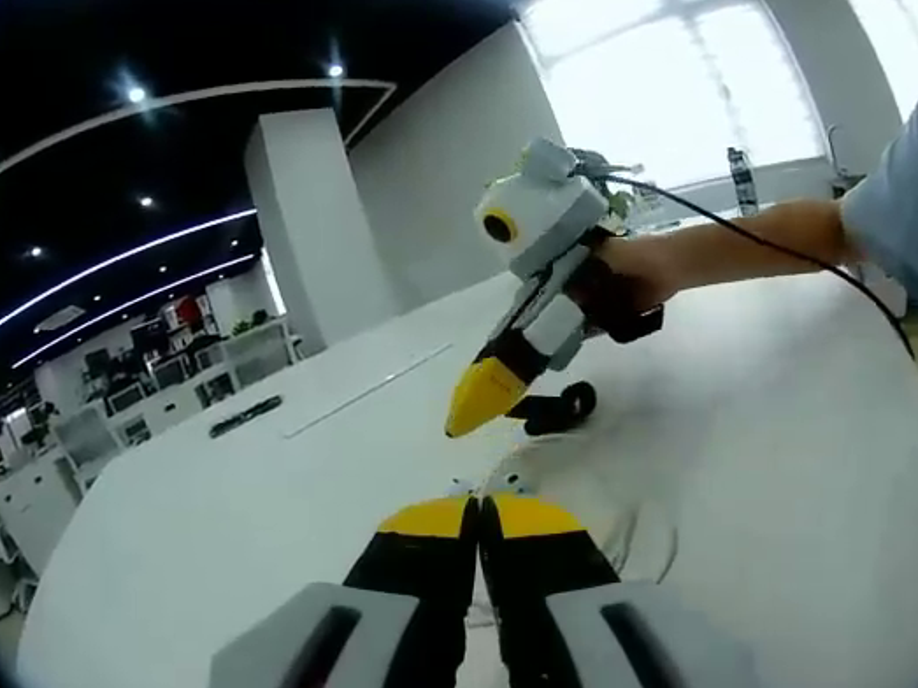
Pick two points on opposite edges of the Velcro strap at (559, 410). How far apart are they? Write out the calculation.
Physical span ≈ 5.2 cm
Endpoints: (524, 420), (595, 400)
Apparent span = √((595 − 524)² + (420 − 400)²) = 74 px
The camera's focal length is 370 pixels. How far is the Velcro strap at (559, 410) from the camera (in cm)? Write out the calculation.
Depth = focal length × physical span / apparent span = 370 × 5.2 / 74 = 26.0 cm
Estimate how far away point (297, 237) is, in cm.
253.2
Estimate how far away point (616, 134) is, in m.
1.972
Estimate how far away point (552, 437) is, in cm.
23.2
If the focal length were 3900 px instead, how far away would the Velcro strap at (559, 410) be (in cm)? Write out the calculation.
Depth = focal length × physical span / apparent span = 3900 × 5.2 / 74 = 274.1 cm
